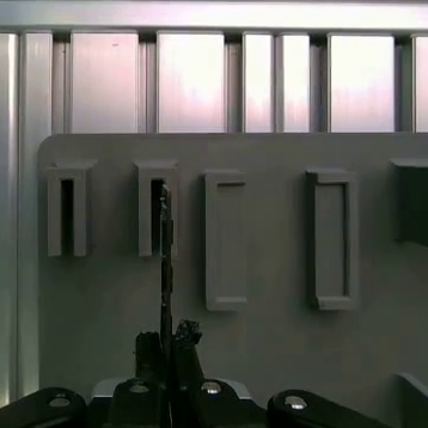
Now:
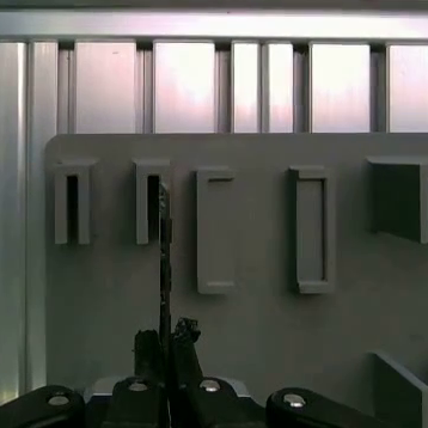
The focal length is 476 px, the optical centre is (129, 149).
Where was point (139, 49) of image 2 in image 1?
[141, 41]
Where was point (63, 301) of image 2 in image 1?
[58, 318]
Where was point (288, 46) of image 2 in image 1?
[305, 37]
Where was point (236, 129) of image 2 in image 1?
[247, 129]
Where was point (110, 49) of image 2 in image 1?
[110, 41]
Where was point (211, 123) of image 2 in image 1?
[219, 122]
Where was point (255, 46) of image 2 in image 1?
[268, 37]
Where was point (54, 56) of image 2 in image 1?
[48, 49]
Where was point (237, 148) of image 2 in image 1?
[249, 149]
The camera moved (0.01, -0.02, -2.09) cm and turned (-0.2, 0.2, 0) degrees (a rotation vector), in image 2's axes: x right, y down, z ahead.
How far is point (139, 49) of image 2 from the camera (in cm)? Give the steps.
Same point in image 1: (141, 41)
Lens distortion: small
Without the rotation = (141, 41) rotated by (0.2, -0.2, 0) degrees = (139, 39)
Parallax in y = 39 − 49 = -10 px
Pixels from centre = 39 − 149 = -110 px
Depth = (focal length × move down − pixels from centre × move ahead) / parallax = (476 × (-0.02) − (-110) × (-2.09)) / (-10) = (-9.52 − 229.9) / (-10) = -239.42 / (-10) = 23.9 cm
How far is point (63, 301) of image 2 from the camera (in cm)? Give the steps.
Same point in image 1: (58, 318)
Lens distortion: small
Without the rotation = (58, 318) rotated by (0.2, -0.2, 0) degrees = (56, 316)
Parallax in y = 316 − 301 = 15 px
Pixels from centre = 316 − 149 = 167 px
Depth = (focal length × move down − pixels from centre × move ahead) / parallax = (476 × (-0.02) − 167 × (-2.09)) / 15 = (-9.52 − (-349.03)) / 15 = 339.51 / 15 = 22.6 cm
